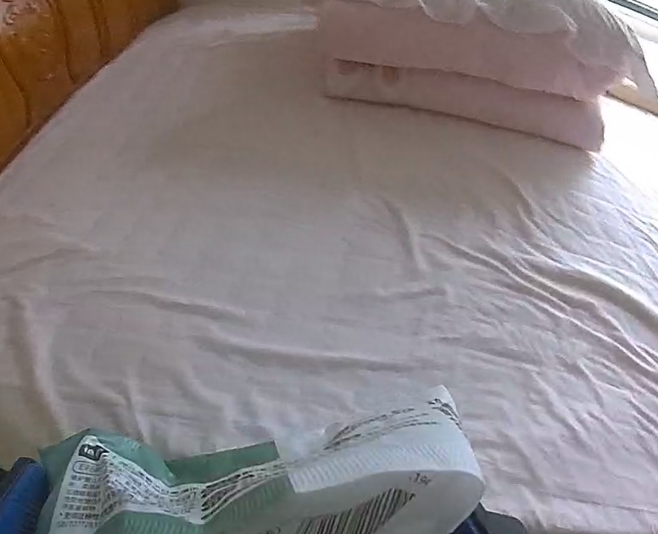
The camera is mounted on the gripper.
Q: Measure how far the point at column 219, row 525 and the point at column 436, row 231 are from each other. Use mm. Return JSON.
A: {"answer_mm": 781}
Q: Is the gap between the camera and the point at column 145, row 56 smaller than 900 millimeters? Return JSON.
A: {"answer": false}
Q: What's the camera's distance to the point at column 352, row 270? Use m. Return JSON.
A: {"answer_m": 0.757}
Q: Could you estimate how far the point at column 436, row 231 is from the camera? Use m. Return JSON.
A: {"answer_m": 0.833}
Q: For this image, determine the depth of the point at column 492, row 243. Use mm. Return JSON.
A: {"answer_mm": 825}
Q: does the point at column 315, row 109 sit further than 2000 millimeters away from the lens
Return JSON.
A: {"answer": false}
